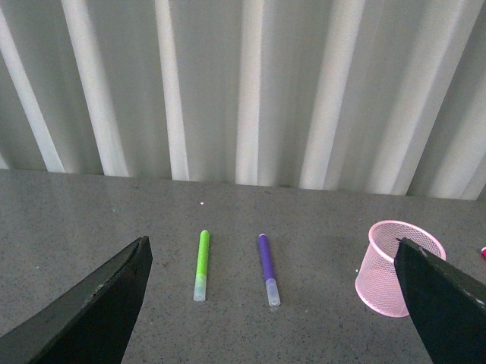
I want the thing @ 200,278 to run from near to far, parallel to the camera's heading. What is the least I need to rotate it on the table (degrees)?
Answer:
4
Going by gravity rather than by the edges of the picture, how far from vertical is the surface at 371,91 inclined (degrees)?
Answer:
4
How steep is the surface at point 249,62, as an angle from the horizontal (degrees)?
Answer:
88
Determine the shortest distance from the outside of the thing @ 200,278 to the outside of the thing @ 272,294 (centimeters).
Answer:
8.1
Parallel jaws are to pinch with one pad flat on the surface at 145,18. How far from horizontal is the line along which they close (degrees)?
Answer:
8
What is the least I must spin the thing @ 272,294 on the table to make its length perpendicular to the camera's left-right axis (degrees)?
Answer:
6
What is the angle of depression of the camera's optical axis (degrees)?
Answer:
30
